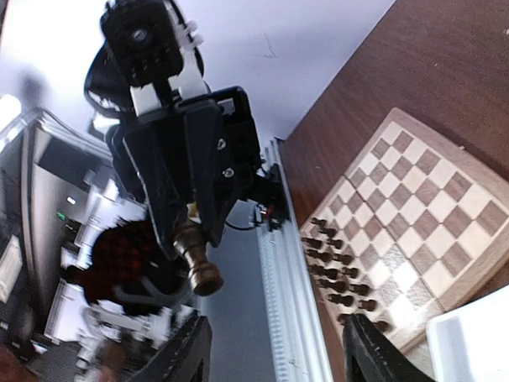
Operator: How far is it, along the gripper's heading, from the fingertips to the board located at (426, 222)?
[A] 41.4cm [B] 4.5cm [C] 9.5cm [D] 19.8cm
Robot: [D]
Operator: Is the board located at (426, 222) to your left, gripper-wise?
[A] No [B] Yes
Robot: [A]
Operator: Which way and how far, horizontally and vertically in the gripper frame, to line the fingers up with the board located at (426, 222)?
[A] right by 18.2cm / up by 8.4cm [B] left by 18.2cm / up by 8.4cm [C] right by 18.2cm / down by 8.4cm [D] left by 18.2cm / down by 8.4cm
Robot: [C]
